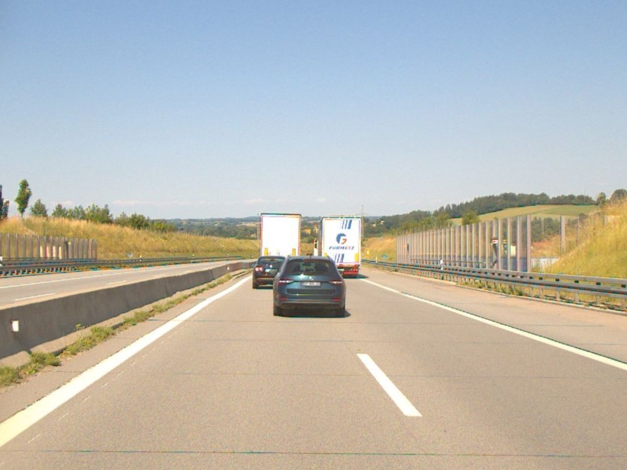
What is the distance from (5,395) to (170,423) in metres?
2.57

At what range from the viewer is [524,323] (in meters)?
22.6

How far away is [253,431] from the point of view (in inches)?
333

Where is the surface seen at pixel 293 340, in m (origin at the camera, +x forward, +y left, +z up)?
(17.48, 0.36, -1.79)

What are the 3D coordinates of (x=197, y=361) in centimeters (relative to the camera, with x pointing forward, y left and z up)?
(1388, 164, -170)

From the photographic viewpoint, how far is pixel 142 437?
8161 mm

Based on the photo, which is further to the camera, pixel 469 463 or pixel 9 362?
pixel 9 362

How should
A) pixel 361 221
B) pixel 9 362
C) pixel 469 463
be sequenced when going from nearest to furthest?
pixel 469 463
pixel 9 362
pixel 361 221

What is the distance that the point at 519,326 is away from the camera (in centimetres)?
2137

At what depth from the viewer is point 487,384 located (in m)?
11.8

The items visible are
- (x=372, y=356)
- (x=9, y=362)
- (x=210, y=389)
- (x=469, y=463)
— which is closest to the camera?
(x=469, y=463)

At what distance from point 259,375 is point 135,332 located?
22.5ft

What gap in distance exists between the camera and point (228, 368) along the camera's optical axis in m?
13.1

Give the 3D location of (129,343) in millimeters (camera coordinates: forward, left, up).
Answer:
(16463, 3096, -1741)

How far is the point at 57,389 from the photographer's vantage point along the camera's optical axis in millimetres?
10855

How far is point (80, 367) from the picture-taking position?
13.0 meters

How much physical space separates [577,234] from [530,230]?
195 inches

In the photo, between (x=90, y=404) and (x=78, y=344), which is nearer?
(x=90, y=404)

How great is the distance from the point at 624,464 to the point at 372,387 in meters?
4.40

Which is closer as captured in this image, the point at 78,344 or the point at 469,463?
the point at 469,463

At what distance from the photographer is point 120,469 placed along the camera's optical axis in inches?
273

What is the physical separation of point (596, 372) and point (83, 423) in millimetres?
7346

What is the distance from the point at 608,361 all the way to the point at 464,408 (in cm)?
547
